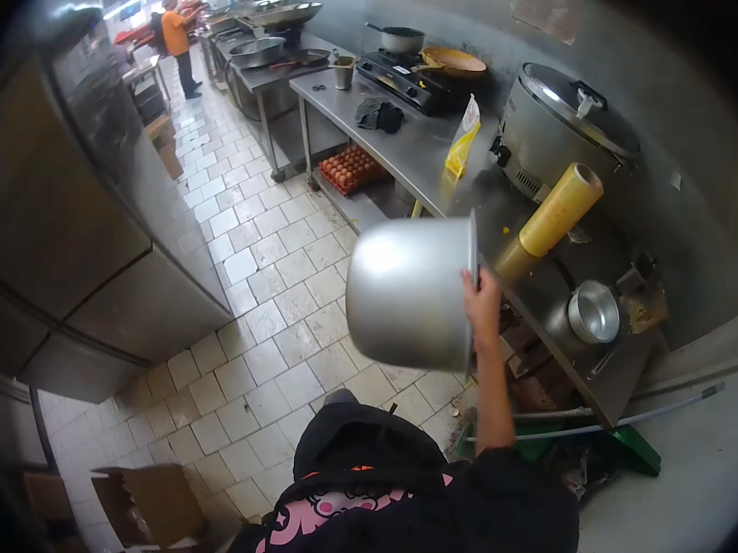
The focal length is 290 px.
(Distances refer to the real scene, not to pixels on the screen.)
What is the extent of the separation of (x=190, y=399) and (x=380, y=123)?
1.701 meters

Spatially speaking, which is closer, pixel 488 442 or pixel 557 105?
pixel 488 442

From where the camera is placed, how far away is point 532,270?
2.431 feet

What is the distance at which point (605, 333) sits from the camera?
1.964 ft

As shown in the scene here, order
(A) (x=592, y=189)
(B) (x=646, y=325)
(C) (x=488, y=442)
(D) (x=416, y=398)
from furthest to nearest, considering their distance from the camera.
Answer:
1. (D) (x=416, y=398)
2. (B) (x=646, y=325)
3. (A) (x=592, y=189)
4. (C) (x=488, y=442)

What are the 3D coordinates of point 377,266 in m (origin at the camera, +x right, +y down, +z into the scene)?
(0.015, -0.016, 0.487)

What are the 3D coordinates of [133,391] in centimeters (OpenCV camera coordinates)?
(-155.1, 75.9, 125.8)

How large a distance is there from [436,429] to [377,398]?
349 mm

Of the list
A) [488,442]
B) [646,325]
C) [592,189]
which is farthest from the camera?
[646,325]

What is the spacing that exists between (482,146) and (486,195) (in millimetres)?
287

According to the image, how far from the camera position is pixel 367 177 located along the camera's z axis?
5.453 ft

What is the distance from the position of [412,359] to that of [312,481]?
0.296 metres

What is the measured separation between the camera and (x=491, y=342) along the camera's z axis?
361 millimetres

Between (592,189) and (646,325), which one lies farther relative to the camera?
(646,325)

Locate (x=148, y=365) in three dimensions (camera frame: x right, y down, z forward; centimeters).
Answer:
(-137.2, 55.5, 130.4)

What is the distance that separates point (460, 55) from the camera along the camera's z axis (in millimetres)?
1017

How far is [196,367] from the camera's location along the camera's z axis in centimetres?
136.3

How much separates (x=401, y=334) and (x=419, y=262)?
12.6 cm

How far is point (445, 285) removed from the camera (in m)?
0.441

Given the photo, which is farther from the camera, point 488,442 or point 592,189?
point 592,189

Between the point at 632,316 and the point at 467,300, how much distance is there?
80.2 cm

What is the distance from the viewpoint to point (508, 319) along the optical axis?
1.082 m

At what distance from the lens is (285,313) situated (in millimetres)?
1538
